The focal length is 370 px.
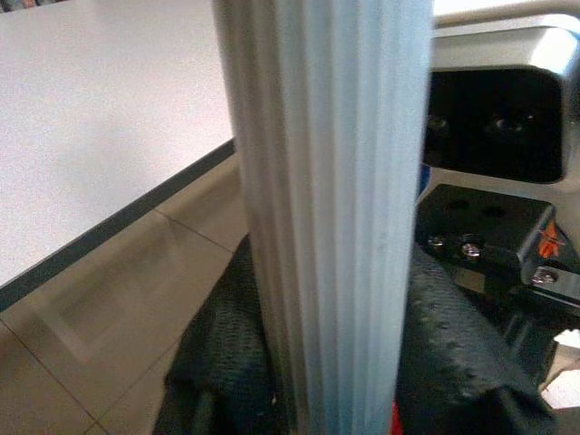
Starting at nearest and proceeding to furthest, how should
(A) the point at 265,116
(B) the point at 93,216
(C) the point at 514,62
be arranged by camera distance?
(A) the point at 265,116 < (C) the point at 514,62 < (B) the point at 93,216

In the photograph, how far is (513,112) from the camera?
91 millimetres

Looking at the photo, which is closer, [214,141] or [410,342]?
[410,342]

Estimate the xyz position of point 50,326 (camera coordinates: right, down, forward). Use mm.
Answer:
(-636, 283, 931)

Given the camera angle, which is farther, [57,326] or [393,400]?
[57,326]

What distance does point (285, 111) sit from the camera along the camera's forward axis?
54mm

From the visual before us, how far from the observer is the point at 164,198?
11.28 inches

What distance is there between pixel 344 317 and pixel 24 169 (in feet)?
1.176

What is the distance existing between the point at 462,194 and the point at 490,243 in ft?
0.073

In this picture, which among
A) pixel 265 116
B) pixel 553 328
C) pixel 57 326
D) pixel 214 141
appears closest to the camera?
pixel 265 116

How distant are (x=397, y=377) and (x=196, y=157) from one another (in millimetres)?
296

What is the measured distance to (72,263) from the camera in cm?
23.9

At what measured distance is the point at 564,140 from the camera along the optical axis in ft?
0.299

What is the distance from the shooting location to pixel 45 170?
1.016 feet

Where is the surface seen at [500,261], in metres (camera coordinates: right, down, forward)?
(0.065, 0.014, 0.115)

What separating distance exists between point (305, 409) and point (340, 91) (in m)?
0.054

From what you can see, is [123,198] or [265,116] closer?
[265,116]

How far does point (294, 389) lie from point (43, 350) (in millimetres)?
1086

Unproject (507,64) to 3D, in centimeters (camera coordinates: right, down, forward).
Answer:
(4.9, -3.5, 8.3)

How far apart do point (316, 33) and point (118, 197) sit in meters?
0.275

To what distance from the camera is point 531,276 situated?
0.118 metres

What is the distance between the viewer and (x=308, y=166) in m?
0.057

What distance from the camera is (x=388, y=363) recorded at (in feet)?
0.199
